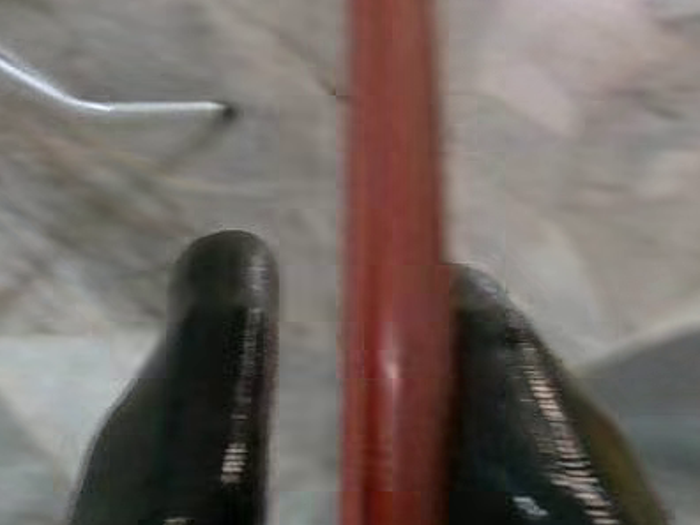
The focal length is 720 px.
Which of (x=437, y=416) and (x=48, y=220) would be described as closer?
(x=437, y=416)

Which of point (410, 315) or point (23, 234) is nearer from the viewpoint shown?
point (410, 315)

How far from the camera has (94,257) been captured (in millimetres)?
872

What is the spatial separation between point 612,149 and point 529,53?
0.612ft

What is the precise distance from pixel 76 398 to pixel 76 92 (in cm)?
42.8

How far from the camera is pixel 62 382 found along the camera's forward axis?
815 millimetres

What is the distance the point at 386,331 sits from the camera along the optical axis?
0.228 ft

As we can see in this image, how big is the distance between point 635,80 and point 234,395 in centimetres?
109.5

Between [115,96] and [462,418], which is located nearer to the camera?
[462,418]

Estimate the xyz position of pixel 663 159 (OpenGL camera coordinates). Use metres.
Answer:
(0.409, 0.136, -0.979)

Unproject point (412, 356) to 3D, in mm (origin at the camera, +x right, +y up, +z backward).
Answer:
(6, -9, -68)

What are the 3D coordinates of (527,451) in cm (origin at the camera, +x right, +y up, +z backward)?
(1.5, -1.6, -6.2)

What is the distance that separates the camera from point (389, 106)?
0.076 meters

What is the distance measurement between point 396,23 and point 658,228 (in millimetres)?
935

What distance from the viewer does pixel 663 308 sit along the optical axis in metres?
0.887

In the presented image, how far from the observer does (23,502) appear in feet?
2.539

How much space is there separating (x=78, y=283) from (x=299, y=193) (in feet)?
0.977

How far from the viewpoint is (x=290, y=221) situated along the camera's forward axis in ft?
2.964

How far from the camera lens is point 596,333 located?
34.14 inches

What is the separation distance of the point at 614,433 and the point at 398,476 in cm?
1.9

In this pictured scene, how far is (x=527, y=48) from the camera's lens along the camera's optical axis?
1.054 m
